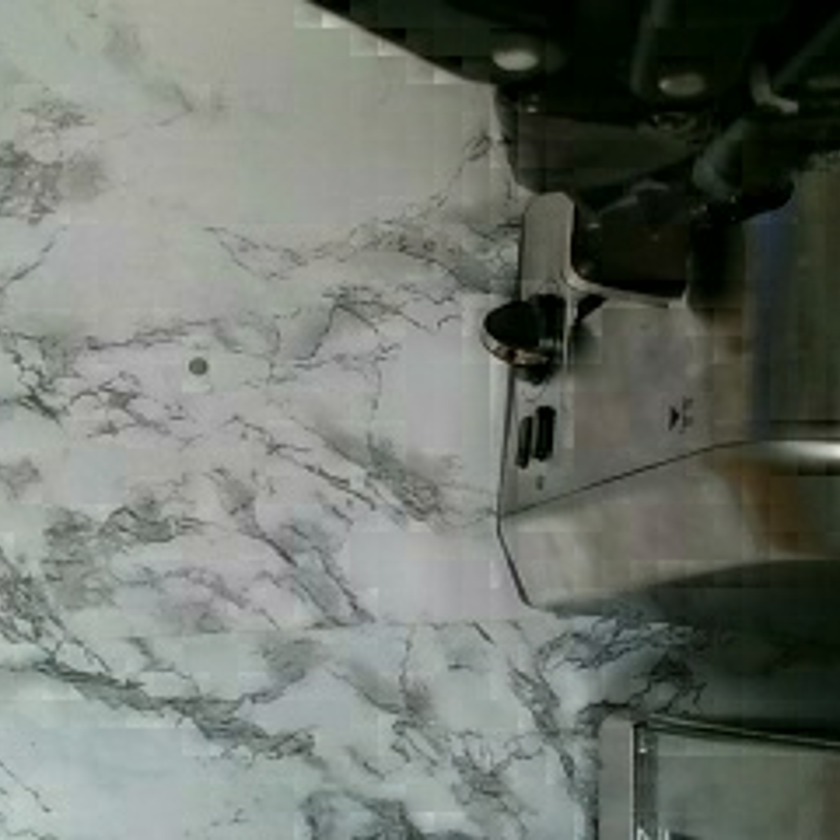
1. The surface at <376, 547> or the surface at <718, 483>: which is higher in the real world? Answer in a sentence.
The surface at <718, 483> is higher.
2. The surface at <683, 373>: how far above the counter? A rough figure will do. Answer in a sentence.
It's 14cm up.
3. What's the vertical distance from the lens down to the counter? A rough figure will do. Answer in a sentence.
It's 35cm up.
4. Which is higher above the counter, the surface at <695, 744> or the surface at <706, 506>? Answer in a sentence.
The surface at <706, 506> is higher.
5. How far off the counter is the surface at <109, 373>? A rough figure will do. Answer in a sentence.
It's 0cm up.
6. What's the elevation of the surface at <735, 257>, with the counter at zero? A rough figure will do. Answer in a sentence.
It's 16cm up.
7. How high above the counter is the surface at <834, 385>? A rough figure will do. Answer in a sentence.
Its height is 17cm.
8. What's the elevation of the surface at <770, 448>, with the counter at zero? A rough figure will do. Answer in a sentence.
Its height is 16cm.
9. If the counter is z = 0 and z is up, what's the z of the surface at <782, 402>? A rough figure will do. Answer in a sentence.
It's 17cm up.
